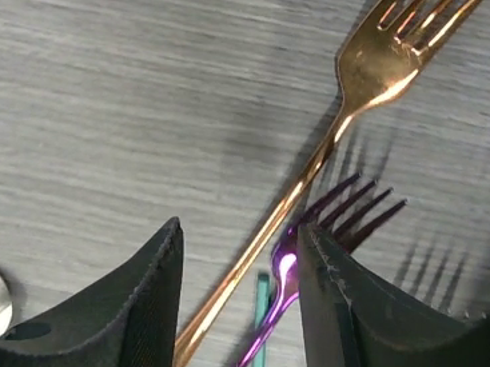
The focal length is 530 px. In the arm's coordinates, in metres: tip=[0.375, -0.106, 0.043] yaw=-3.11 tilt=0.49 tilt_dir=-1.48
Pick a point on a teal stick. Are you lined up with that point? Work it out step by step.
Teal stick: pixel (262, 296)
Going straight down, the gripper lands at: (247, 188)
Gap right in the picture ≈ 0.005 m
Gap up in the picture ≈ -0.043 m
Picture right, in the arm's axes = (cos(yaw), sin(yaw)) = (cos(-3.11), sin(-3.11)) = (-1.000, -0.032)
Picture up, in the arm's axes = (-sin(yaw), cos(yaw)) = (0.032, -1.000)
Move = gap right * picture right + gap up * picture up = 0.005 * (-1.000, -0.032) + (-0.043) * (0.032, -1.000) = (-0.006, 0.043) m
Target = tip + move = (0.375, -0.106) + (-0.006, 0.043) = (0.369, -0.063) m
Length of the move = sqrt((-0.006)^2 + 0.043^2) = 0.043 m
Lined up (within 0.02 m)? 0.043 >= 0.02, so no
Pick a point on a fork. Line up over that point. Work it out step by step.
Fork: pixel (395, 42)
Going straight down, the gripper lands at: (247, 188)
Gap right in the picture ≈ 0.043 m
Gap up in the picture ≈ 0.050 m
Picture right, in the arm's axes = (cos(yaw), sin(yaw)) = (cos(-3.11), sin(-3.11)) = (-1.000, -0.032)
Picture up, in the arm's axes = (-sin(yaw), cos(yaw)) = (0.032, -1.000)
Move = gap right * picture right + gap up * picture up = 0.043 * (-1.000, -0.032) + 0.050 * (0.032, -1.000) = (-0.041, -0.051) m
Target = tip + move = (0.375, -0.106) + (-0.041, -0.051) = (0.334, -0.157) m
Length of the move = sqrt((-0.041)^2 + (-0.051)^2) = 0.065 m
Lined up already (within 0.02 m)? 0.065 >= 0.02, so no
